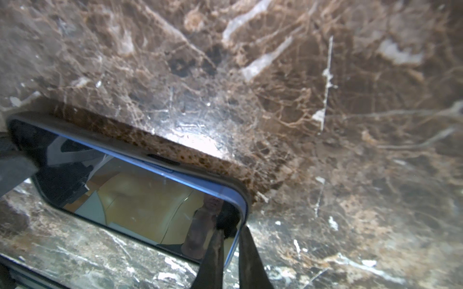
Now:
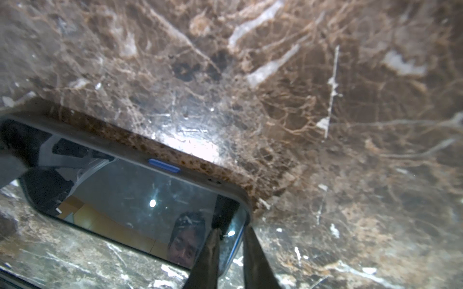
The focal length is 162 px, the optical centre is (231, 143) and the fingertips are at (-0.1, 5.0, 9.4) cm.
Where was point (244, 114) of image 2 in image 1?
[240, 108]
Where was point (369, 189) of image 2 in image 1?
[367, 181]
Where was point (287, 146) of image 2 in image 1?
[283, 139]
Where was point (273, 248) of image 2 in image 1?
[272, 241]
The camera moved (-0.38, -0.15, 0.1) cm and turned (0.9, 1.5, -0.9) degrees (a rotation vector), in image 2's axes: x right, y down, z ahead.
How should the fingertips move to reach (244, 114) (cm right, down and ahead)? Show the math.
Same point in image 1: (240, 108)
Lens distortion: small
Without the rotation = (240, 108) rotated by (-0.9, -1.5, 0.9) degrees = (236, 111)
Disparity in x = 236 - 244 = -8 px, too small to triangulate
Depth by eye: about 7.7 cm
Right of the camera = (x - centre x) * depth / focal length = (244 - 231) * 7.7 / 162 = 0.6 cm
Down from the camera = (y - centre y) * depth / focal length = (114 - 143) * 7.7 / 162 = -1.4 cm
From the fingertips = (right, down, depth) - fingertips = (0.6, -1.4, 7.7) - (-0.1, 5.0, 9.4) = (0.7, -6.4, -1.7) cm
If I closed now, would that point be between the fingertips? no
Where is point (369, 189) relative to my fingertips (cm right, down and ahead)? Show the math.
Same point in image 1: (367, 181)
Lens distortion: small
Without the rotation = (367, 181) rotated by (-0.9, -1.5, 0.9) degrees = (360, 185)
Disparity in x = 360 - 369 = -9 px, too small to triangulate
Depth by eye: about 7.9 cm
Right of the camera: about 6.8 cm
Down from the camera: about 2.1 cm
From the fingertips = (right, down, depth) - fingertips = (6.8, 2.1, 7.9) - (-0.1, 5.0, 9.4) = (6.9, -2.9, -1.5) cm
If I closed now, would that point be between the fingertips? no
